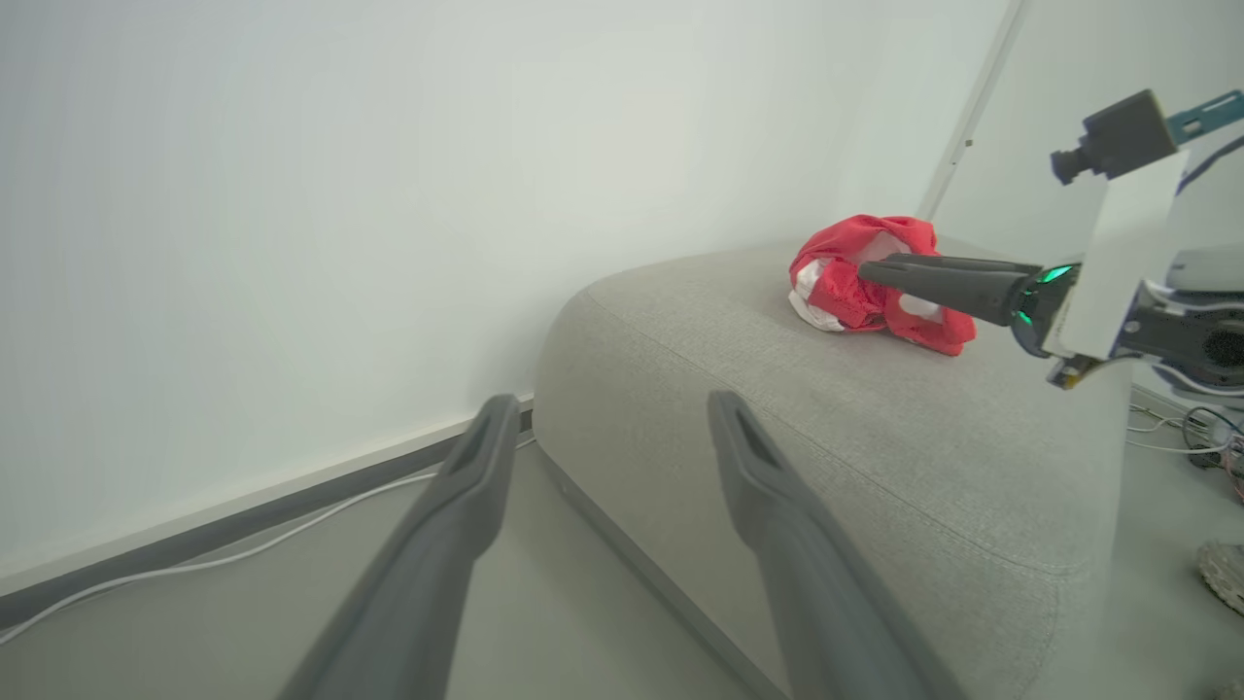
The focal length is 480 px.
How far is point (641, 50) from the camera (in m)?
0.603
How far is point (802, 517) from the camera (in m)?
0.077
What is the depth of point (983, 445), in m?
0.367
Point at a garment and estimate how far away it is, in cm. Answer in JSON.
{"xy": [840, 302], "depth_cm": 45.6}
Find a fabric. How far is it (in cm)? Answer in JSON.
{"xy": [956, 458], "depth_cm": 35.7}
